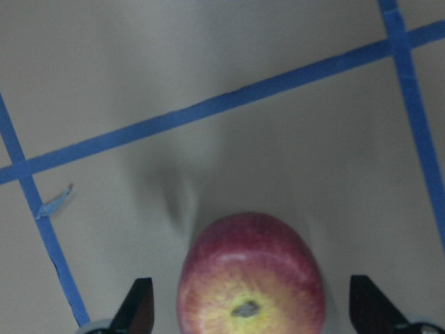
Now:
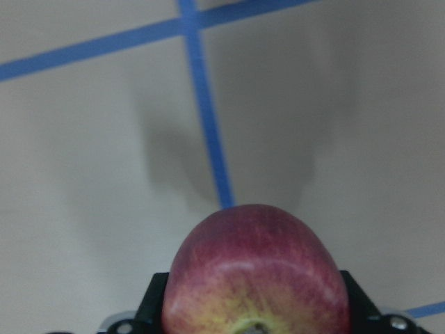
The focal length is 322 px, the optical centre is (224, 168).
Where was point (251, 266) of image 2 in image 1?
moved
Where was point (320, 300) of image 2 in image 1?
moved
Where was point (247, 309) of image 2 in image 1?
moved
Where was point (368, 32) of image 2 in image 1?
out of view
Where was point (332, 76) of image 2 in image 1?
out of view
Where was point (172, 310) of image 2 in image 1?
moved
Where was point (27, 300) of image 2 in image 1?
out of view
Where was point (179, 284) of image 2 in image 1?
moved
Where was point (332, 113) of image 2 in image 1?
out of view
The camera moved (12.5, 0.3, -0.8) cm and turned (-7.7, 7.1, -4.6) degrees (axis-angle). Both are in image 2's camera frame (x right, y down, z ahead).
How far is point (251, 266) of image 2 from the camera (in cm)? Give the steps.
In image 1: it moved, so can't triangulate
Depth ≈ 11.1 cm
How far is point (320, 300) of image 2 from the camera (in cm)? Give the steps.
In image 1: it moved, so can't triangulate
Depth ≈ 11.3 cm
